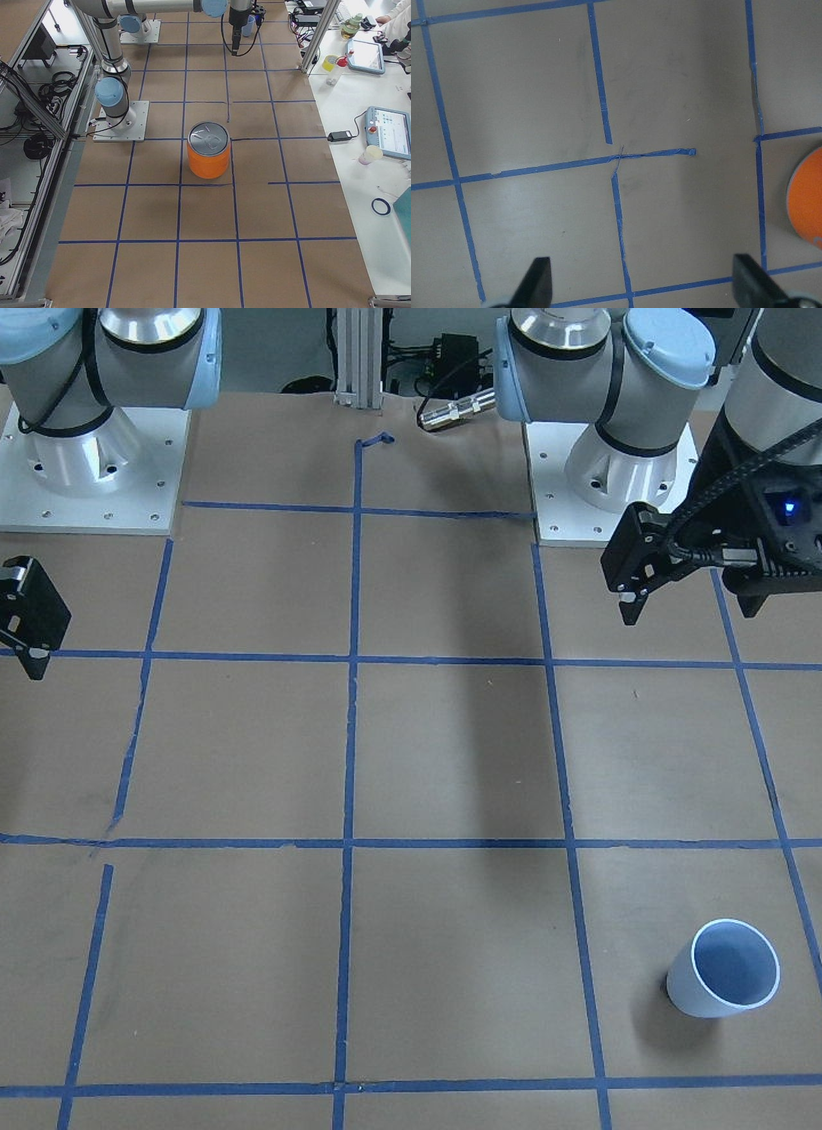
Right now, the cup at pixel (811, 202) is 14.9 in from the gripper tips.
